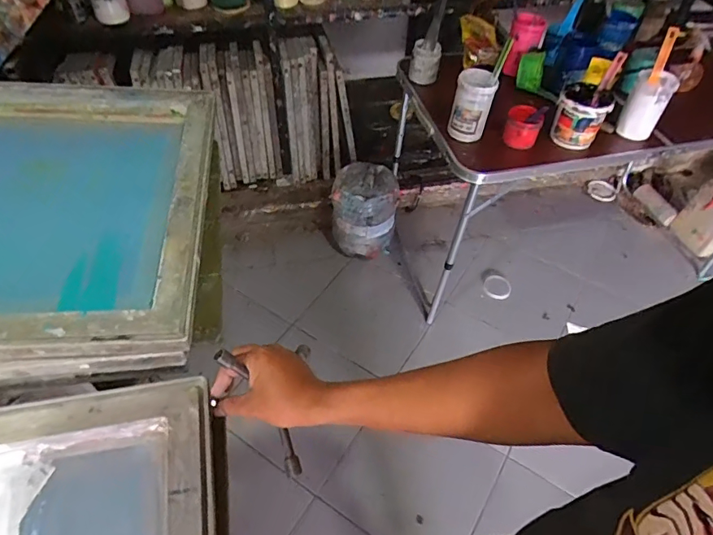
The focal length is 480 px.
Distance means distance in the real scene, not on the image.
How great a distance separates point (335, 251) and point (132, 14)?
100.0 cm

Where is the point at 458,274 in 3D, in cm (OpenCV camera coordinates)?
(37.8, 2.6, 176.7)

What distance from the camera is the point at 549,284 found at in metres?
1.847

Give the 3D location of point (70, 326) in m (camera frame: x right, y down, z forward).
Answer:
(-0.287, 0.059, 0.481)

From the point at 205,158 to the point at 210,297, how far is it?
0.725 feet

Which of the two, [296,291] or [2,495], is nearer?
[2,495]

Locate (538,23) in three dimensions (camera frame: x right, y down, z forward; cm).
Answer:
(51.0, -68.4, 134.2)

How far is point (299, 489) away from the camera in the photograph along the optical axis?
1.298 m

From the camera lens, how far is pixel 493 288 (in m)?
1.800

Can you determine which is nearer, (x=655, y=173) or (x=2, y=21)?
(x=2, y=21)

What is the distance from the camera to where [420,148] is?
2.066m

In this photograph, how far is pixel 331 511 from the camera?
4.216 ft

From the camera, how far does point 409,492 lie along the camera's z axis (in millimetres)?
1319

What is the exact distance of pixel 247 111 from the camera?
1722mm

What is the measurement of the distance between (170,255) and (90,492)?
25.2 centimetres

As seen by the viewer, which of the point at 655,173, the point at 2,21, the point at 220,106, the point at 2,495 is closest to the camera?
the point at 2,495

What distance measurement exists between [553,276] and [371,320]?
72.6 centimetres

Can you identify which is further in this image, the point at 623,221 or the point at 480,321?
the point at 623,221

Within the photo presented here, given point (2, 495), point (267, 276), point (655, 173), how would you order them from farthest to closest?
point (655, 173), point (267, 276), point (2, 495)

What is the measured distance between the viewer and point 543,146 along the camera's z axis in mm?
1295

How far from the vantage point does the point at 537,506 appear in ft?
3.301

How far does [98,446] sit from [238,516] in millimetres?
888

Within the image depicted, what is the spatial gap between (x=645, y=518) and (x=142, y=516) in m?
0.421
